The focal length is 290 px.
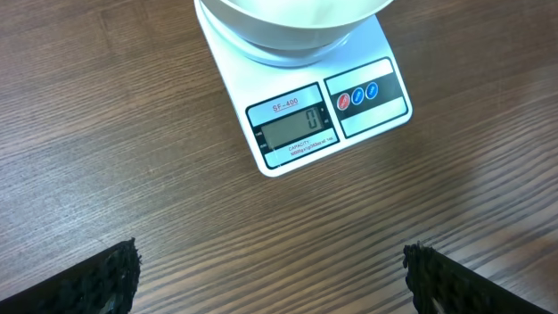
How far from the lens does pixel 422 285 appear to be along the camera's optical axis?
89 millimetres

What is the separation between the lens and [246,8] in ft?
0.751

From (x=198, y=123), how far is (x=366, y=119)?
148 mm

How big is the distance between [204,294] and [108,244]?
8.7 centimetres

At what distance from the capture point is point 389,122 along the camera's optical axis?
258mm

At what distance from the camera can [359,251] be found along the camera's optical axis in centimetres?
25.8

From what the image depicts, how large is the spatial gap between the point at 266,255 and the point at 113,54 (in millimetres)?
218

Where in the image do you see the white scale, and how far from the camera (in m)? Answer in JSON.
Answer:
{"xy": [328, 106], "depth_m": 0.249}

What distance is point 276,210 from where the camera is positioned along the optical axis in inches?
9.95

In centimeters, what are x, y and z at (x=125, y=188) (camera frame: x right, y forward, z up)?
(-12.7, 23.8, -2.6)

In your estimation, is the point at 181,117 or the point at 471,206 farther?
the point at 471,206

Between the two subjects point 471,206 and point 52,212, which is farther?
point 471,206

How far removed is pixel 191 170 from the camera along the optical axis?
0.809 feet

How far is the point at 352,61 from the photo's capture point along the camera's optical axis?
0.831 ft

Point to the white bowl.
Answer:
(292,18)

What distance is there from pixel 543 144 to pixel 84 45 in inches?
17.86

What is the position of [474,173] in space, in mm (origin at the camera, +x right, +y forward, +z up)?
(193, 283, -16)

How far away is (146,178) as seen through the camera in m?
0.241

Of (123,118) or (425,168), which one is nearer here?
(123,118)
